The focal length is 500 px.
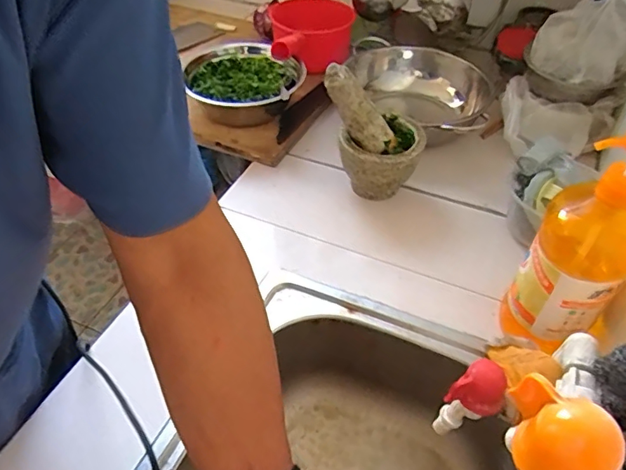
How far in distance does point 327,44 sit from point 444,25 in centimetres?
22.1

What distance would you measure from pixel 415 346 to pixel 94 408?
0.36m

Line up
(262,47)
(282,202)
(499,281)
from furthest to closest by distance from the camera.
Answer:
(262,47)
(282,202)
(499,281)

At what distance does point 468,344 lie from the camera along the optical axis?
1.892 ft

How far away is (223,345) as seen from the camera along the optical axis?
0.32 metres

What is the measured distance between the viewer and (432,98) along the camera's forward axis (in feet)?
3.08

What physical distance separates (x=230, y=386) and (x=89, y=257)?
4.711 ft

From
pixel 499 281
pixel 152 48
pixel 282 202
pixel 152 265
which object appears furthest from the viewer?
pixel 282 202

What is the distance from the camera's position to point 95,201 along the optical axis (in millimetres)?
288

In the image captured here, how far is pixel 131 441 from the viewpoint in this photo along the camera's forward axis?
1.753 ft

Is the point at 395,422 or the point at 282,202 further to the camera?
the point at 282,202

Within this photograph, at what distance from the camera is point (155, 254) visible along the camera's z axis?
312 millimetres

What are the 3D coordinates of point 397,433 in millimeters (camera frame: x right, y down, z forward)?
(108, 256, 647)

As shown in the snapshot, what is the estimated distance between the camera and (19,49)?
0.721 ft

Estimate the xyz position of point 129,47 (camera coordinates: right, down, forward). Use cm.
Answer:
(-9.5, -9.7, 25.9)

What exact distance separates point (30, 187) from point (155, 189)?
6.9 cm

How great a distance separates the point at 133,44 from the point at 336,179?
21.78 inches

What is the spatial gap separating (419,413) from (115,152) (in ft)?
1.70

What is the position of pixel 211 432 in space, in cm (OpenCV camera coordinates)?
(-6.6, 12.8, 32.4)

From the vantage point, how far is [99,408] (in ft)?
1.78

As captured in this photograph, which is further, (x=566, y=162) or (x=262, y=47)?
(x=262, y=47)

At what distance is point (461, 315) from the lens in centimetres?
63.2
